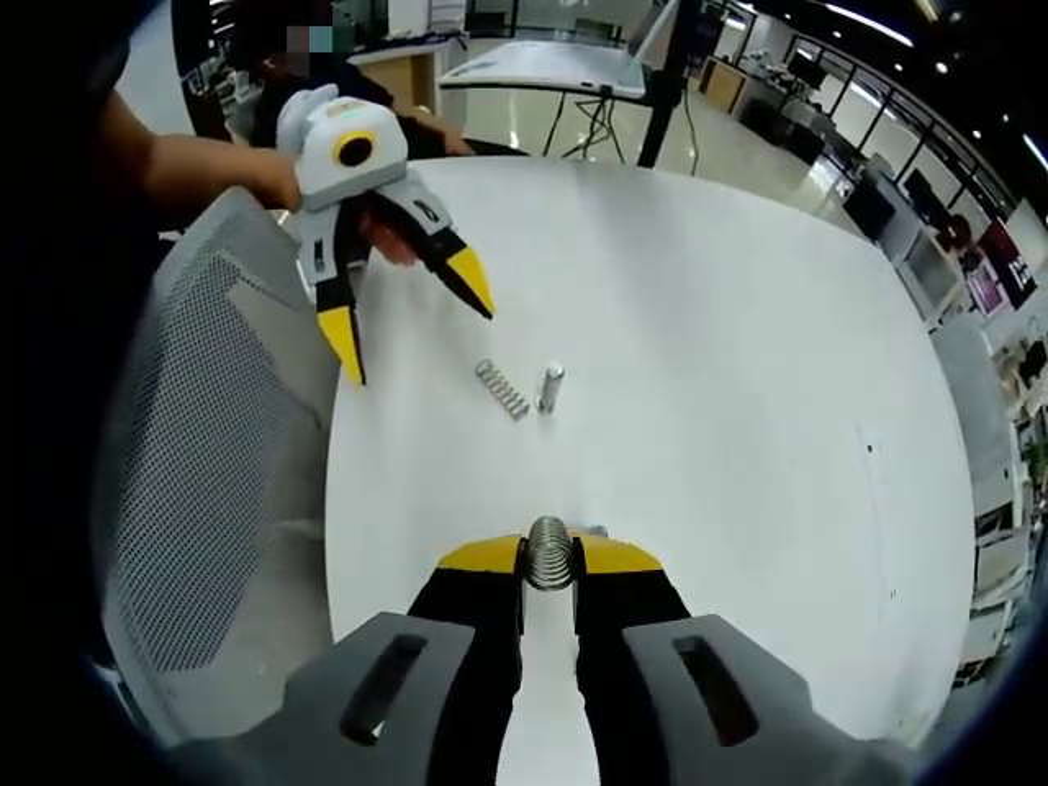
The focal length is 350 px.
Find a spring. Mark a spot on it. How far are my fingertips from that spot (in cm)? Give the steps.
Where the fingertips would meet: at (546, 546), depth ≈ 12.5 cm
Spring: at (488, 375), depth ≈ 27.8 cm
Forward = object depth - fingertip depth = 27.8 - 12.5 = 15.3 cm
Right of the fingertips ≈ -4.2 cm
Down from the fingertips ≈ -7.2 cm
Straight-line distance = √(forward² + right² + down²) = √(15.3² + (-4.2)² + (-7.2)²) = 17.4 cm
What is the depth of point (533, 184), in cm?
41.0
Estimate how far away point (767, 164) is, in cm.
237.8
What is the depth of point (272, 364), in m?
0.24
